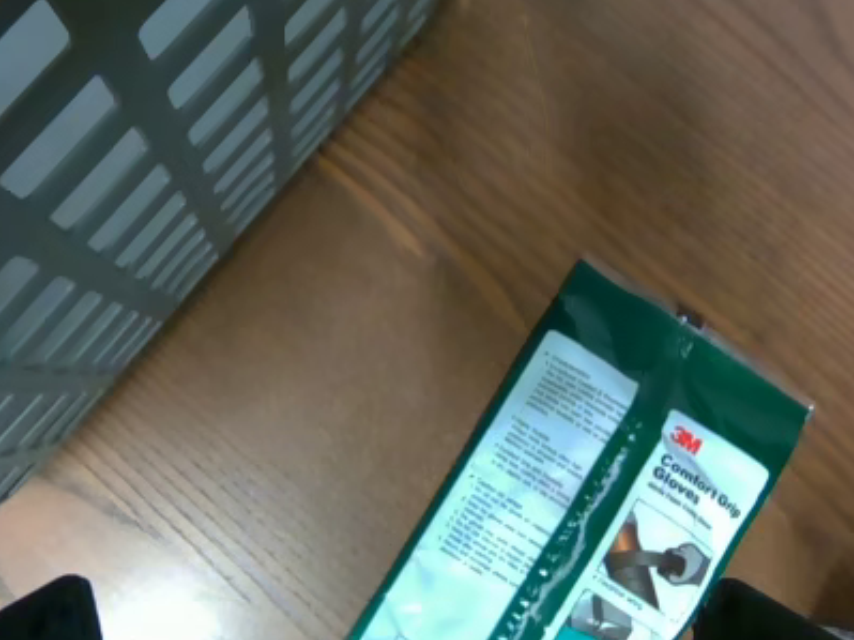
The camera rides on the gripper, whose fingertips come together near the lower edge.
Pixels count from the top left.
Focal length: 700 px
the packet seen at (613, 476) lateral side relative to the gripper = right
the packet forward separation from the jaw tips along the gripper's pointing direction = 20.2 cm
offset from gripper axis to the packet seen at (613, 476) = right by 10.4 cm, down by 11.6 cm
